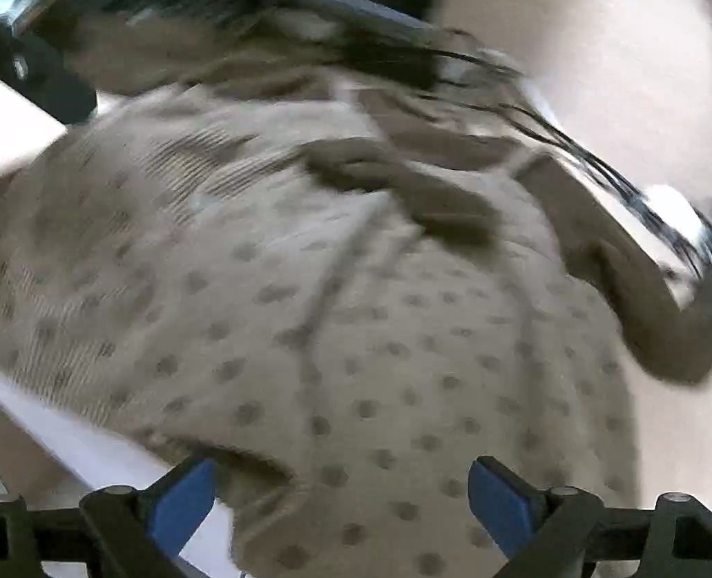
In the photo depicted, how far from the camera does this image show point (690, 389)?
33.5 cm

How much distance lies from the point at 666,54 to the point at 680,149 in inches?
4.65

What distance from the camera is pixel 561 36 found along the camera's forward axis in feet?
1.690

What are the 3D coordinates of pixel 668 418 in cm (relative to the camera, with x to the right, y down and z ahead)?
(22.1, 8.5, 30.3)

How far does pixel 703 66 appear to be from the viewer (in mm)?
455

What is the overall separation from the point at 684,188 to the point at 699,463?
398mm

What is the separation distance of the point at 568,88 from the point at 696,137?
0.559ft

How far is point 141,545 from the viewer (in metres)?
0.067

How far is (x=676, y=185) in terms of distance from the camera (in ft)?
1.769

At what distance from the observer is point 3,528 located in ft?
0.210

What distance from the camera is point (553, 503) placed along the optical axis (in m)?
0.089

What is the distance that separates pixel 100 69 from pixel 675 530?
51.8 centimetres

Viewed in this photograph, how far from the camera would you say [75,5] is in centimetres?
44.9

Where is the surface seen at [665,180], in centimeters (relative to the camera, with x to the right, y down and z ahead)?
(38.3, -14.5, 54.3)

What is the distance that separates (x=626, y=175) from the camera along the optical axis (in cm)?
56.4

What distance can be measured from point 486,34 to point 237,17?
28.8cm

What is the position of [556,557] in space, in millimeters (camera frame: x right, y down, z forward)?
(31, 40, 65)
